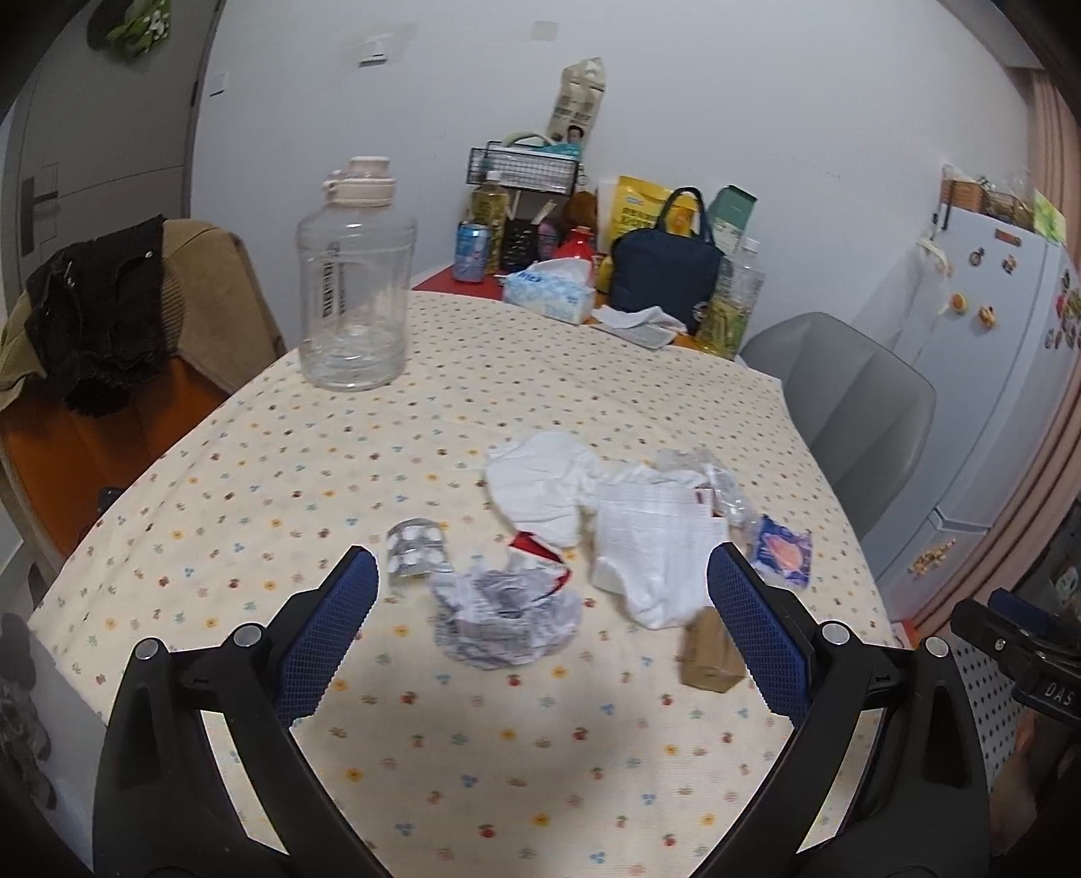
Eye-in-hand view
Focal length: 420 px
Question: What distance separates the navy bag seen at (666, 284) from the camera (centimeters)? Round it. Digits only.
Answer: 74

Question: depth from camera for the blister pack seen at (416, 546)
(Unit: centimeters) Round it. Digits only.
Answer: 23

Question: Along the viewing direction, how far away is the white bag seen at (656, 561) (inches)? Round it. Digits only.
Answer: 10

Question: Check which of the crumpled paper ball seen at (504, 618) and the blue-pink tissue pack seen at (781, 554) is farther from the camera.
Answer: blue-pink tissue pack

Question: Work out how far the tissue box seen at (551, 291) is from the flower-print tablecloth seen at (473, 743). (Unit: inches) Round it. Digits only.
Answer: 24

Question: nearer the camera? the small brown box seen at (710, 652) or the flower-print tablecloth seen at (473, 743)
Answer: flower-print tablecloth

